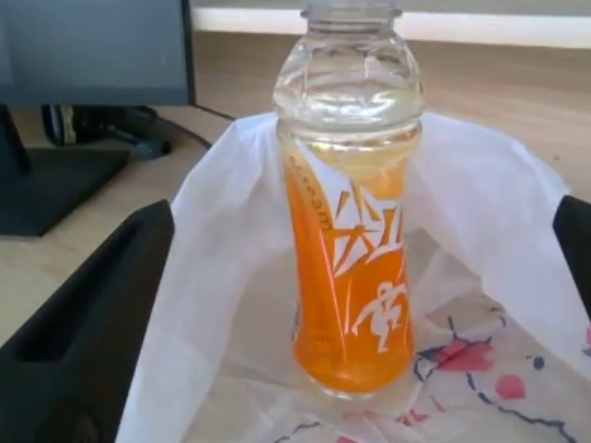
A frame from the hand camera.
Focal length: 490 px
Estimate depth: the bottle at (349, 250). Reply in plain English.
Estimated at 0.223 meters.
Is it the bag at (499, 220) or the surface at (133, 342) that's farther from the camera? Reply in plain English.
Probably the bag at (499, 220).
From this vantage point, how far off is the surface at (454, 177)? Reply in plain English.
0.273 meters.
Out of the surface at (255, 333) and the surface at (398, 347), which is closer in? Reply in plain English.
The surface at (398, 347).
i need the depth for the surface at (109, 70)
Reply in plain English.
Around 0.453 meters.
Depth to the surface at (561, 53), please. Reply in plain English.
I'd say 0.399 meters.
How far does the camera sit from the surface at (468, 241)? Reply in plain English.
Somewhere near 0.289 meters.
